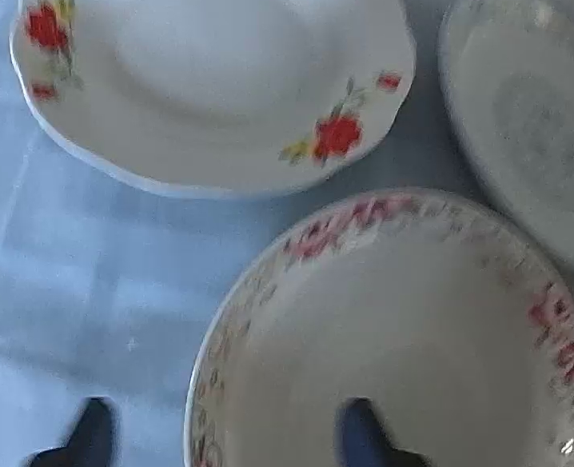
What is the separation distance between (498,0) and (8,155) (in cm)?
28.6

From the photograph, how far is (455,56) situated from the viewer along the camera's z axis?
258 millimetres

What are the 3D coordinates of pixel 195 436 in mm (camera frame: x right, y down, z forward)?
(-32, 73, 163)

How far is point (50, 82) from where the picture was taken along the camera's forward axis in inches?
7.58

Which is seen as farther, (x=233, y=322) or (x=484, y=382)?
(x=484, y=382)

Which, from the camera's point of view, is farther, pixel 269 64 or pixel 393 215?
pixel 269 64

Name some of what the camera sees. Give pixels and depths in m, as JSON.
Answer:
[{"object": "red-rose plate", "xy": [212, 43], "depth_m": 0.239}, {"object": "pink-flower-rimmed plate", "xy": [388, 371], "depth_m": 0.209}, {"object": "blue-patterned plate", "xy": [556, 131], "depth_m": 0.267}]

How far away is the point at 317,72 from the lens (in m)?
0.230

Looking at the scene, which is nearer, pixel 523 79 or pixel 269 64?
pixel 269 64

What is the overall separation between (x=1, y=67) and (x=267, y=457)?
232 millimetres

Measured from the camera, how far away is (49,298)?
0.622 ft

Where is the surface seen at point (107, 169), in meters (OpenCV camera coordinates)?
(-0.067, -0.025, 0.176)

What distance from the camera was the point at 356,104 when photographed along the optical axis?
21.1 cm

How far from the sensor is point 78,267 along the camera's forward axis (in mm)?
196

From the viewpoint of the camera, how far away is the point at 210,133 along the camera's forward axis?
0.703 feet

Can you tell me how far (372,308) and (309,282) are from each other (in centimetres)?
3.2

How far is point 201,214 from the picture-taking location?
0.213 meters

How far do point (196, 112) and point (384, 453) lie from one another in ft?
0.586
